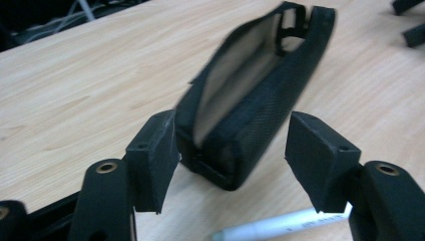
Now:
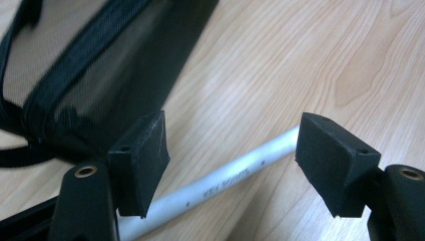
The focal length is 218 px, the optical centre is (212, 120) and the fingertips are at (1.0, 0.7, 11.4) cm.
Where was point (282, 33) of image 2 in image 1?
[375, 101]
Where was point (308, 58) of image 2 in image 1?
[399, 129]
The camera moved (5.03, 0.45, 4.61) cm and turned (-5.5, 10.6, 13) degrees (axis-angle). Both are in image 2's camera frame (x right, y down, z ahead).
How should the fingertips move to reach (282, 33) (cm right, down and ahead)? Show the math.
In image 1: (375, 101)
Lens distortion: small, but there's too little parallax to triangulate reliably
Depth: about 19.6 cm
Right of the camera = (x - centre x) * depth / focal length = (282 - 212) * 19.6 / 218 = 6.3 cm
Down from the camera = (y - centre y) * depth / focal length = (33 - 120) * 19.6 / 218 = -7.8 cm
From the fingertips = (right, down, depth) - fingertips = (6.3, -7.8, 19.6) - (1.0, 0.7, 11.4) = (5.3, -8.5, 8.2) cm
Would the fingertips close on that exact spot? no
